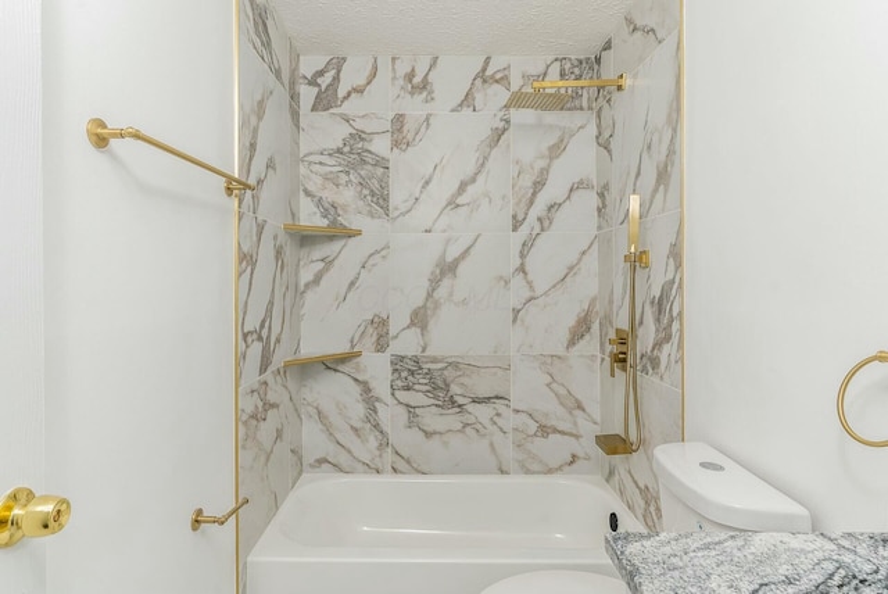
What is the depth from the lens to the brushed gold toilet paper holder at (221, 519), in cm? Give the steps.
Edges: (191, 516), (248, 503)
Real size across the view ≈ 13.8 cm
Apparent size = √((248 − 191)² + (516 − 503)²) = 58 px
Focal length ≈ 550 px
Depth = focal length × real size ÷ apparent size = 550 × 13.8 ÷ 58 = 130.9 cm
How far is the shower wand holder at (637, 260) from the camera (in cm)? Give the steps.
Edges: (623, 259), (650, 259)
Real size across the view ≈ 9.0 cm
Apparent size = 650 − 623 = 27 px
Depth = focal length × real size ÷ apparent size = 550 × 9.0 ÷ 27 = 183.3 cm
